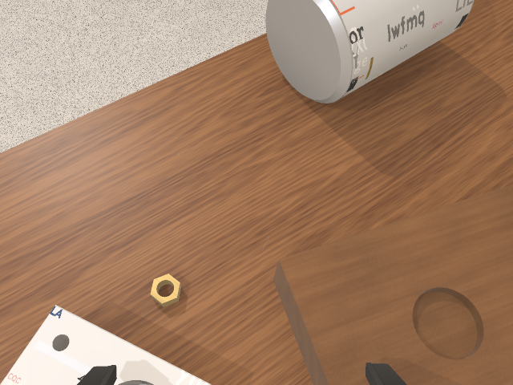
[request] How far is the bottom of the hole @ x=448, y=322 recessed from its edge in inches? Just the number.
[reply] 0.2
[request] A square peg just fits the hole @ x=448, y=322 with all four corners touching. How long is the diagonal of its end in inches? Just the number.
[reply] 1.2
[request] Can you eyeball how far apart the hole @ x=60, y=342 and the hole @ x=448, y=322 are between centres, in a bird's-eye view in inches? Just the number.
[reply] 6.3
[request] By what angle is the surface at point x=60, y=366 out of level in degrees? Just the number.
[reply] 0
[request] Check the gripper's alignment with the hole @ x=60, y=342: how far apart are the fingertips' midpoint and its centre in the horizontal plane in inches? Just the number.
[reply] 2.9
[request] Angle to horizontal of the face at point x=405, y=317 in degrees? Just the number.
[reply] 0
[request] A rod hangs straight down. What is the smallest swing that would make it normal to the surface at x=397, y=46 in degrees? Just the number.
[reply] 77
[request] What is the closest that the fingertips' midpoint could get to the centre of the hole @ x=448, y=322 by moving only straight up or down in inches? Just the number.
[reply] 3.6
